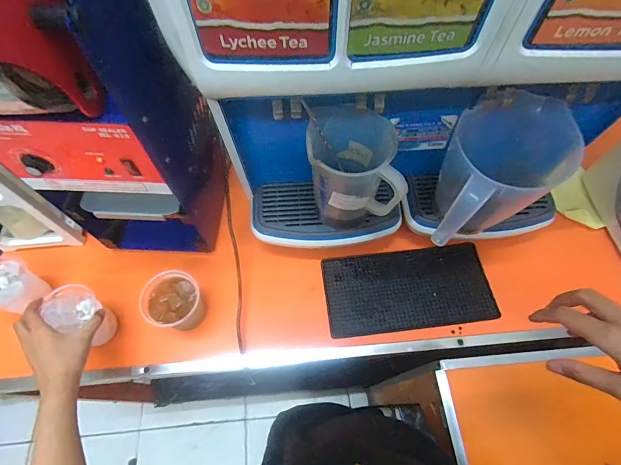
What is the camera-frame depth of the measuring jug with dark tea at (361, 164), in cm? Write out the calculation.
Edges: (353, 106), (353, 226)
True span parallel to the image plane ≈ 18.1 cm
Apparent span = 226 − 106 = 120 px
Focal length ≈ 340 px
Depth = focal length × true span ÷ apparent span = 340 × 18.1 ÷ 120 = 51.3 cm
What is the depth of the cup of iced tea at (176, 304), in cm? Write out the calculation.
Edges: (139, 302), (205, 302)
True span parallel to the image plane ≈ 10.9 cm
Apparent span = 205 − 139 = 66 px
Depth = focal length × true span ÷ apparent span = 340 × 10.9 ÷ 66 = 56.2 cm
